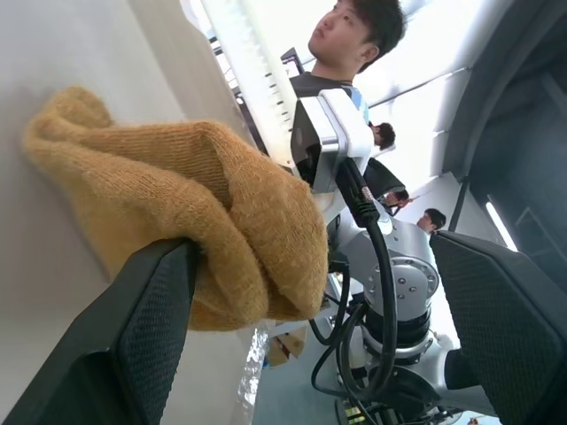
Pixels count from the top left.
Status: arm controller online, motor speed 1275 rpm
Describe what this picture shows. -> A mustard-brown piece of knitted fabric, possibly a sock, lies on a pale surface between dark gripper fingers, with robot equipment and several people in the background.
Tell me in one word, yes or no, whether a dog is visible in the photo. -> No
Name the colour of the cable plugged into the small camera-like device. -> Black
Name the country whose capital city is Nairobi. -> Nairobi is the capital city of Kenya.
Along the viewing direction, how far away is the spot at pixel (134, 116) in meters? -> 0.231 m
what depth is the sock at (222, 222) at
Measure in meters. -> 0.090 m
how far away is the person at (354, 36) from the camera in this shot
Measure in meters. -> 0.913 m
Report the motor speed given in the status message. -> The motor speed is 1275 rpm.
